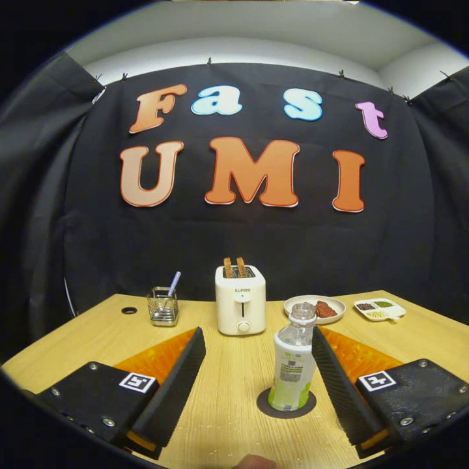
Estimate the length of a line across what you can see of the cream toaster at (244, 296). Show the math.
True size ≈ 10.9 cm
Edge pixels: (215, 296), (265, 296)
Size in pixels = 265 - 215 = 50 px
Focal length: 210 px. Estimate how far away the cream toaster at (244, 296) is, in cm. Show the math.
Distance = focal length · true size / size in pixels = 210 · 10.9 / 50 = 45.8 cm
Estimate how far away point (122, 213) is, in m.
0.694
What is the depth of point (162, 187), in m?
0.709
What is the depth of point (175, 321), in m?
0.455
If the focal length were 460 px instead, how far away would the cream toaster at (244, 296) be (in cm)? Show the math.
Distance = focal length · true size / size in pixels = 460 · 10.9 / 50 = 100.3 cm
